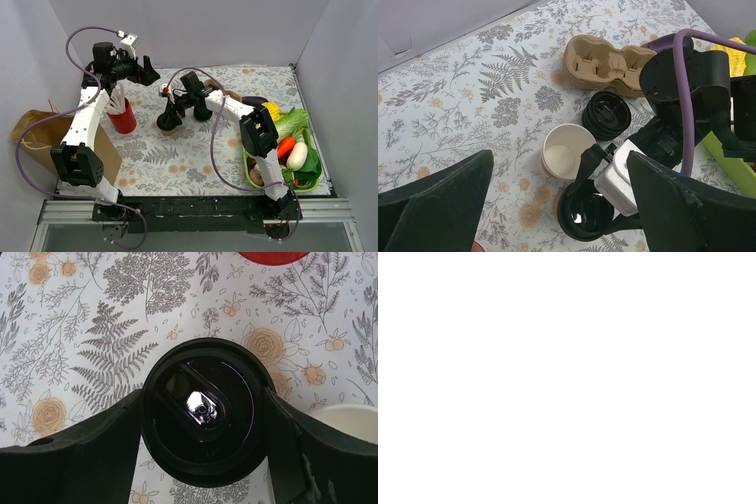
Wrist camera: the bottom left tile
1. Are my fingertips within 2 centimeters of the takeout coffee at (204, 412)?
Yes.
